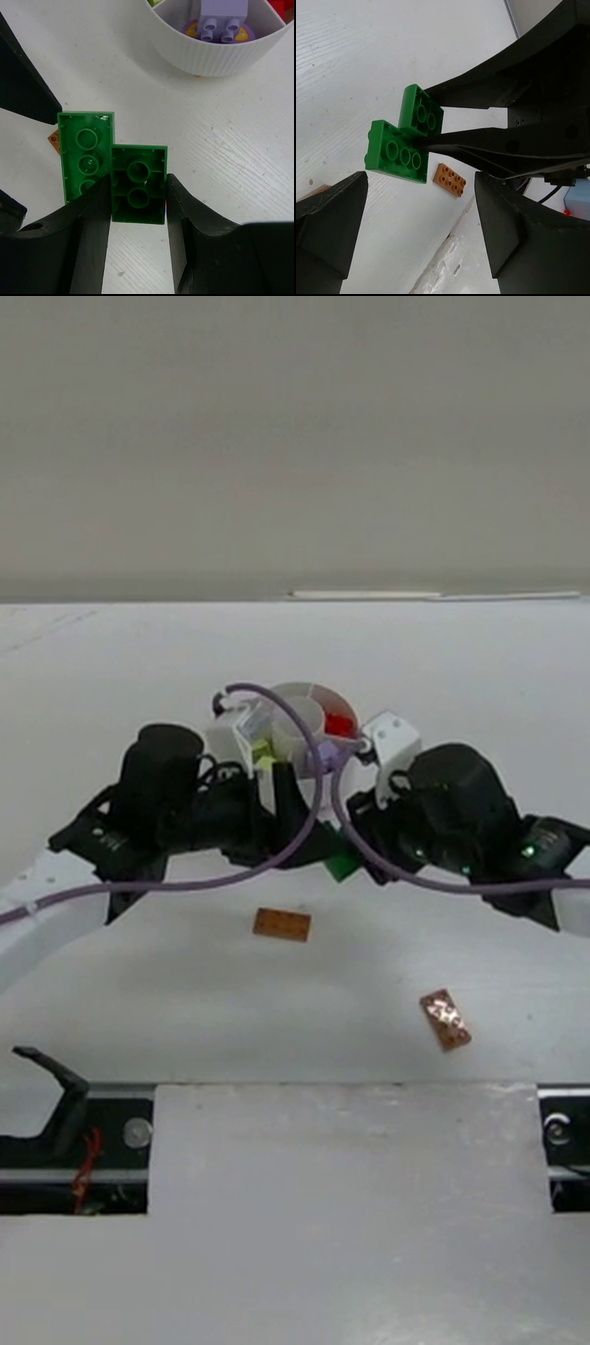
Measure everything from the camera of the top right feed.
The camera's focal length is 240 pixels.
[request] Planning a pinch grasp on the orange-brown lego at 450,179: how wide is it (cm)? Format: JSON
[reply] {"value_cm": 3}
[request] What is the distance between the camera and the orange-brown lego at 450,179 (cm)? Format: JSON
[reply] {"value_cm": 38}
